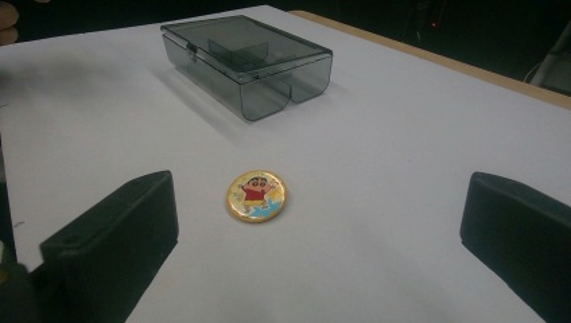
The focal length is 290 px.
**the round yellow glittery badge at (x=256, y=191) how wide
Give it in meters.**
My estimate is 0.042 meters.

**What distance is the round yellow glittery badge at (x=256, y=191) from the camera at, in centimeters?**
Roughly 21.1 centimeters.

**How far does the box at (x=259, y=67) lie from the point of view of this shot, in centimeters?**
It's about 27.4 centimeters away.

